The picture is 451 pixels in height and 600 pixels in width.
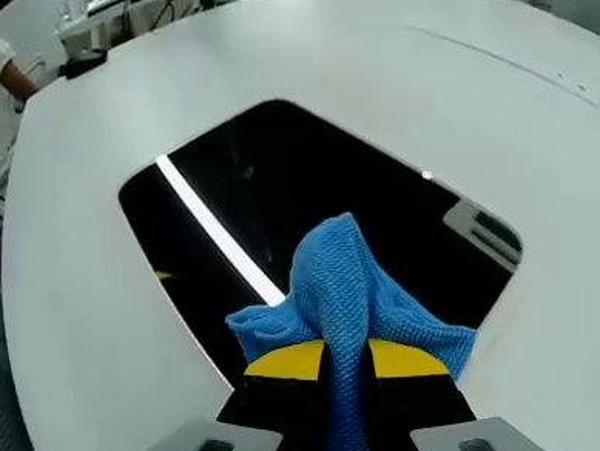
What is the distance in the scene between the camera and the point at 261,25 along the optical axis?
1.484 ft

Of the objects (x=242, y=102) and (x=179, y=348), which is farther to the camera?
(x=242, y=102)

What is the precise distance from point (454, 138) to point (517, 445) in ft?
0.726

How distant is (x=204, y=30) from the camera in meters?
0.485

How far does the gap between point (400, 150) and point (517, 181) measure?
87 mm

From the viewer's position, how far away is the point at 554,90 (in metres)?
0.267

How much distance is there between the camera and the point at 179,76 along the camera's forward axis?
0.349 meters

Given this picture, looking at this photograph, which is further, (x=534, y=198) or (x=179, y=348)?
(x=534, y=198)

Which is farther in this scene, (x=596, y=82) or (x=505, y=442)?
(x=596, y=82)

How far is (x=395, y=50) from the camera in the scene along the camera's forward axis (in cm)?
34.0

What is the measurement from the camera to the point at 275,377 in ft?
0.272

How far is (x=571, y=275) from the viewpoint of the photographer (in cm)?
13.6

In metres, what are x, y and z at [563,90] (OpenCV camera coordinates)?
(0.313, -0.156, 0.268)

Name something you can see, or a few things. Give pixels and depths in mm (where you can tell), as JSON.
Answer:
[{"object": "dark rectangular mirror", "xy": [279, 206]}, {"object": "blue cleaning cloth", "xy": [349, 298], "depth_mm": 118}, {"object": "white table", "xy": [588, 221], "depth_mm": 156}]

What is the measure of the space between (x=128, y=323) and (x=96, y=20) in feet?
6.947

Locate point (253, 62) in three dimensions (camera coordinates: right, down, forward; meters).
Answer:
(-0.057, -0.189, 0.345)

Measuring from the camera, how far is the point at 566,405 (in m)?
0.096

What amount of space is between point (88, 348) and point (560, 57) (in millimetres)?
649
